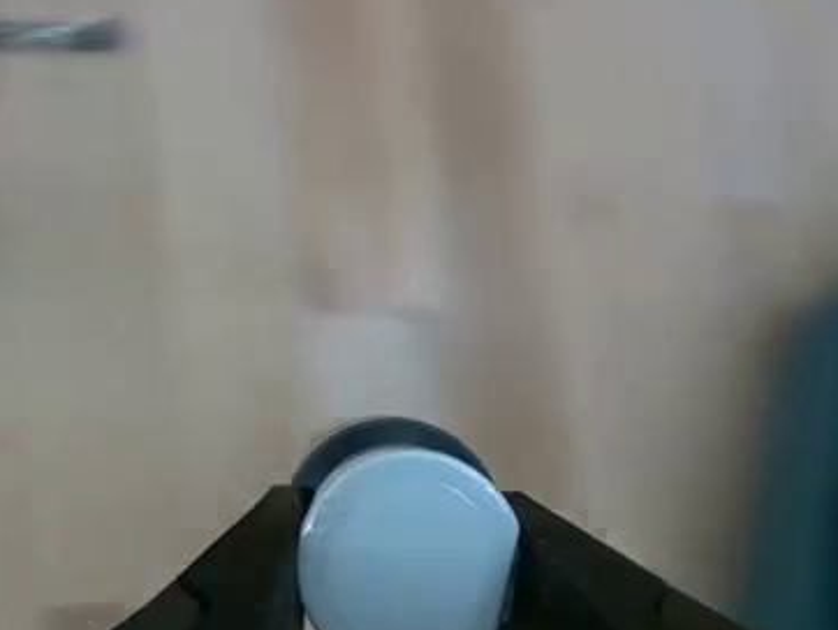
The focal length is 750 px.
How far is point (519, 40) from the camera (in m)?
0.252
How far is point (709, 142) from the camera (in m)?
0.262
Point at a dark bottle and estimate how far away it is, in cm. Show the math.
Pixel: (401, 550)
Endpoints: (297, 548), (517, 548)
Size in pixels = 517 - 297 = 220 px
Real size: about 2.6 cm
Depth = focal length * real size / size in pixels = 750 * 2.6 / 220 = 8.9 cm
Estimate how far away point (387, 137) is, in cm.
24.4
